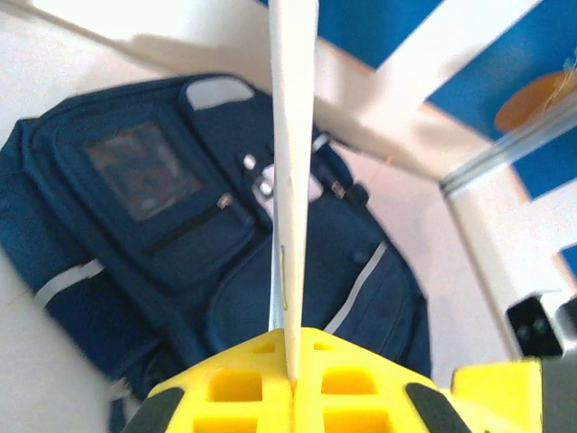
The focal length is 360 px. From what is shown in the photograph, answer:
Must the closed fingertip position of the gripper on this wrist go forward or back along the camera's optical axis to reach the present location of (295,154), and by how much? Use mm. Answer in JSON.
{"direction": "back", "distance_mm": 35}

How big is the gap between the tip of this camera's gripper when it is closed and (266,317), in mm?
219

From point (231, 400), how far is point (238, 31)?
1.622 ft

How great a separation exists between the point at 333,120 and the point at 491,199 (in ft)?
1.375

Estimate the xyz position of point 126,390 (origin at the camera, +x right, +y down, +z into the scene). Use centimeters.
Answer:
(-11.8, 12.6, 25.4)

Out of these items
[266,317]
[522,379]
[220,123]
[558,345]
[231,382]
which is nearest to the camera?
[231,382]

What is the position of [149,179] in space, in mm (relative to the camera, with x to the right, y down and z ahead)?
(-122, -32, 308)

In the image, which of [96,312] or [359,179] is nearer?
[96,312]

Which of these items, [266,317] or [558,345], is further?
[266,317]

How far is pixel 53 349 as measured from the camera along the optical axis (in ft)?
0.849

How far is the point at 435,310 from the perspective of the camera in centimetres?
56.0

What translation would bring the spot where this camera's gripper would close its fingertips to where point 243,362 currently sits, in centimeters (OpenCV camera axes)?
(-1.1, -0.5, -2.0)

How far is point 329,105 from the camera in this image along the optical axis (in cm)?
60.8

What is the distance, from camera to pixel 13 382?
0.238 meters

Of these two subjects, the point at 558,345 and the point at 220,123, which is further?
the point at 220,123

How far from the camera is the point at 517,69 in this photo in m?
0.593

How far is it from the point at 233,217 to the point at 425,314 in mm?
253

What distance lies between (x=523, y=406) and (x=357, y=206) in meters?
0.333

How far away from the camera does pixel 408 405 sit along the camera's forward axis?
0.189 ft

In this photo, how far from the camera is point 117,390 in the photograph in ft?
0.833

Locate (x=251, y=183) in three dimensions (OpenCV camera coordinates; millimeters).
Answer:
(-39, -34, 374)

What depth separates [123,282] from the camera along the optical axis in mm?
266

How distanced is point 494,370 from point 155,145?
0.306m

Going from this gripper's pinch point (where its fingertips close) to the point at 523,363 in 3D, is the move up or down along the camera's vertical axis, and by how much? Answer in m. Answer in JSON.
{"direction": "down", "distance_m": 0.033}

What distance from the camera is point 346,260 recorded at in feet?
1.292

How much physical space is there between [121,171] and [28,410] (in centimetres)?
18.1

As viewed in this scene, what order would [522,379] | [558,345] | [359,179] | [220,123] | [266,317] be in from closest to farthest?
[522,379] < [558,345] < [266,317] < [220,123] < [359,179]
